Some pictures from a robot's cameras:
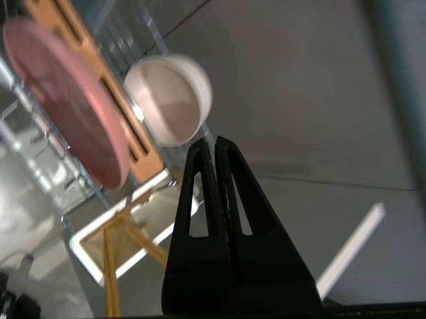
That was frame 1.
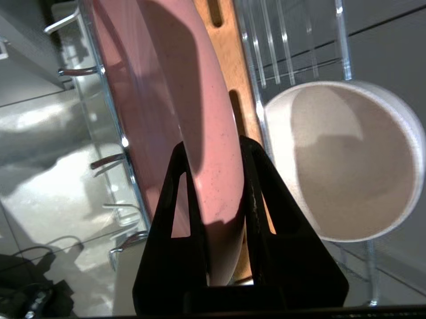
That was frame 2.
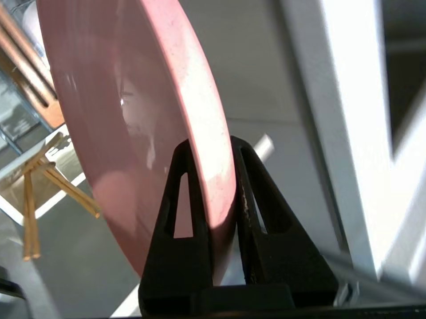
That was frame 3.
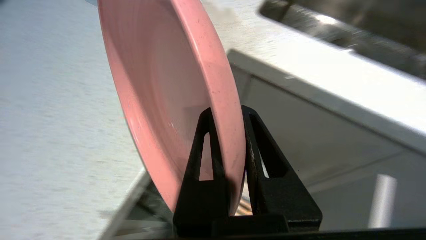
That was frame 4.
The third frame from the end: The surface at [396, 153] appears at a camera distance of 191 mm.
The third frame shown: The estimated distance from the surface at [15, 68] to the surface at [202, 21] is 250 mm.
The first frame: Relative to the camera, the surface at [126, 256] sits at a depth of 351 mm.
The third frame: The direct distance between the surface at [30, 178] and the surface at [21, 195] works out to 25 mm.
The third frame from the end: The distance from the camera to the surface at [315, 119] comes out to 229 mm.
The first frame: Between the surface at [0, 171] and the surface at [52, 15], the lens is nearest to the surface at [52, 15].
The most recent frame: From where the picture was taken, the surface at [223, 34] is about 389 mm away.
